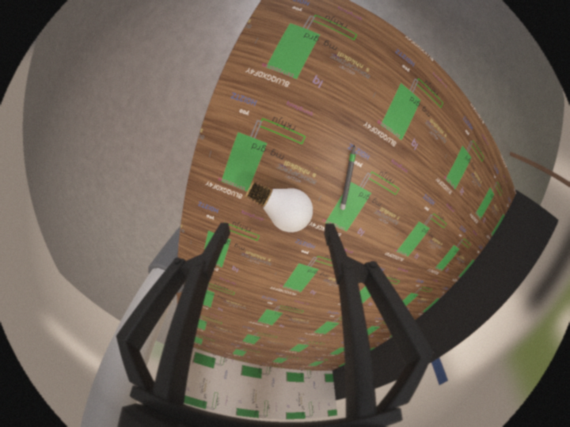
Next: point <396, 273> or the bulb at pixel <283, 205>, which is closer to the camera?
bulb at pixel <283, 205>

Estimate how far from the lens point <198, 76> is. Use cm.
81.8

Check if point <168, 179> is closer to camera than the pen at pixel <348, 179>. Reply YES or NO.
NO

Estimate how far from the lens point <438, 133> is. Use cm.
20.0

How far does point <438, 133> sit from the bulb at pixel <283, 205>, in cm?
25.8

